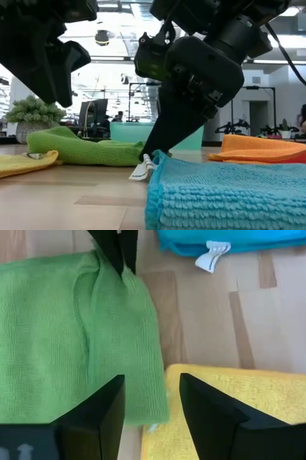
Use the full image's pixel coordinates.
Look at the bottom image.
the yellow towel at column 246, row 397 side-to-side offset from the jaws:
Right by 8 cm
gripper approach offset of the yellow towel at column 246, row 397:
5 cm
fingers-to-yellow towel at column 246, row 397 vertical offset, tool frame:
Down by 4 cm
